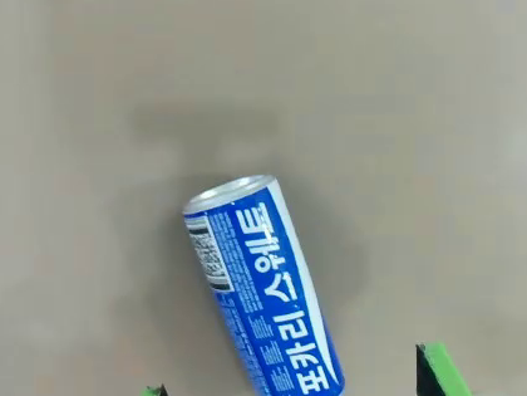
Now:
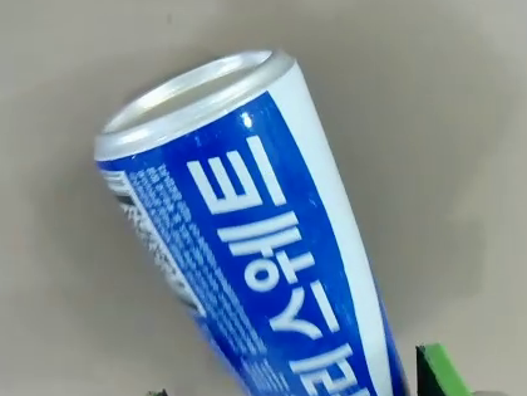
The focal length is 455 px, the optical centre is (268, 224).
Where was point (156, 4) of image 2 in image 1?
[176, 162]
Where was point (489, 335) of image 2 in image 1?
[373, 351]
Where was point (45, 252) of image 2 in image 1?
[107, 289]
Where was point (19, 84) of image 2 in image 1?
[106, 196]
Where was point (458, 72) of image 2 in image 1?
[321, 191]
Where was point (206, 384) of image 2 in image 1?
[194, 383]
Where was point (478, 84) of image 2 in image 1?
[333, 196]
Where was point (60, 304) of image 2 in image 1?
[111, 324]
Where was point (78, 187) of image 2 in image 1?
[131, 252]
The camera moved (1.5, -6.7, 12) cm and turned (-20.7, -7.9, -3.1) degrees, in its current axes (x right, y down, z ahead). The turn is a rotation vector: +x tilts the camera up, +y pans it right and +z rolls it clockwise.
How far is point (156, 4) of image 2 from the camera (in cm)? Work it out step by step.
Match in image 1: (176, 162)
Lens distortion: too large to triangulate
Depth ≈ 10.6 cm
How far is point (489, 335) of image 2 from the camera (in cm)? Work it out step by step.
Match in image 1: (373, 351)
Lens distortion: too large to triangulate
Depth ≈ 18.3 cm
